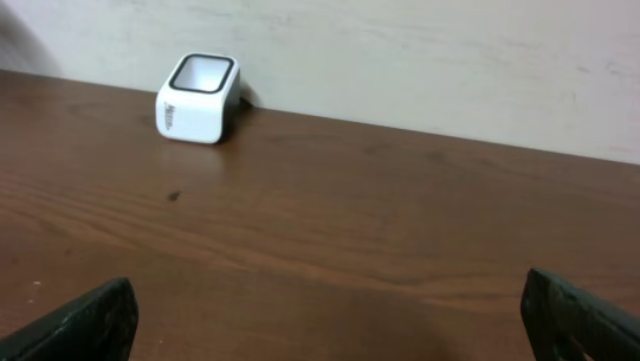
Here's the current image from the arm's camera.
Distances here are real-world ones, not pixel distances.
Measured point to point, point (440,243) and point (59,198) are 15 inches apart.
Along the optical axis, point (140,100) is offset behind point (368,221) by 8 inches.
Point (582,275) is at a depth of 14 inches.
